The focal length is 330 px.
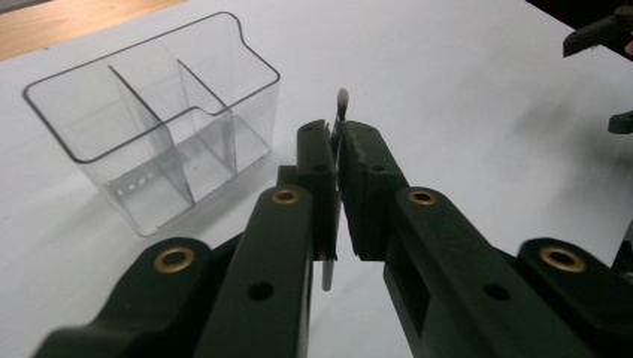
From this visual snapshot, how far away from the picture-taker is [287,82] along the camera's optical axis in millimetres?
337

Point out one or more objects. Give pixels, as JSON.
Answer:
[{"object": "stick", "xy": [341, 105]}]

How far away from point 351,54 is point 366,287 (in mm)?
263

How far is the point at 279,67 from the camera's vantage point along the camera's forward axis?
345 millimetres

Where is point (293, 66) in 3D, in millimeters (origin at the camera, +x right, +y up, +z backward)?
(-25, 122, -350)

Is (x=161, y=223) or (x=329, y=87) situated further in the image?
(x=329, y=87)

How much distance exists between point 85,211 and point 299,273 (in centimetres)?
24.5

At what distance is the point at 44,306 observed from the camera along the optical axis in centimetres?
20.2

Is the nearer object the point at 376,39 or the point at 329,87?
the point at 329,87

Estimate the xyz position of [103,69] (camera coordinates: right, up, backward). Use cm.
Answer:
(-12.2, 6.3, -18.4)

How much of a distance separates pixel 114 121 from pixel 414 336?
224 mm

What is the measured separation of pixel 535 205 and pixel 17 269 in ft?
1.375

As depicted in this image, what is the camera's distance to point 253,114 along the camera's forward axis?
22.0 cm

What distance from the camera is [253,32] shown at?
1.204 feet

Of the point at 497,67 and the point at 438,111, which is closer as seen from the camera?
the point at 438,111

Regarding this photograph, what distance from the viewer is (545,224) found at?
0.300 m

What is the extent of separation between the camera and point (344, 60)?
36.9 centimetres

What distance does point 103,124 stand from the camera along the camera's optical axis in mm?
209
